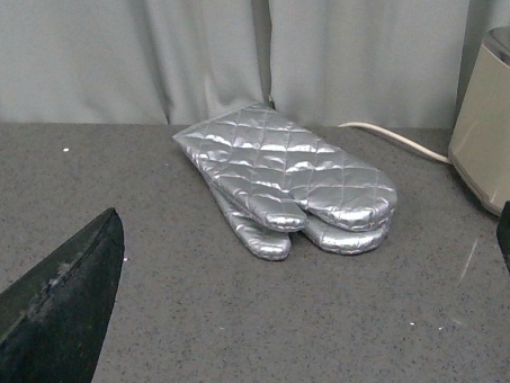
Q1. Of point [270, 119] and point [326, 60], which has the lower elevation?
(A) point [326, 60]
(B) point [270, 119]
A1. (B)

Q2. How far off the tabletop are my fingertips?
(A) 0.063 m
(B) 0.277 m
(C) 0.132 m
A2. (B)

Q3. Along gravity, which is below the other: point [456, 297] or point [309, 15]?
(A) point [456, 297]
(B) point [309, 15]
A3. (A)

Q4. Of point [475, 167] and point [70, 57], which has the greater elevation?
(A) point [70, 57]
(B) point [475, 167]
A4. (A)

